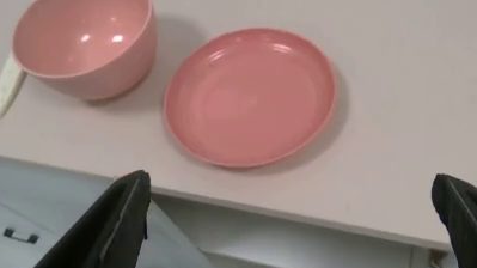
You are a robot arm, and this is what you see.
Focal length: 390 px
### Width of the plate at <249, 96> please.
approx. 18.0cm

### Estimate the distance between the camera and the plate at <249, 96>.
approx. 43.7cm

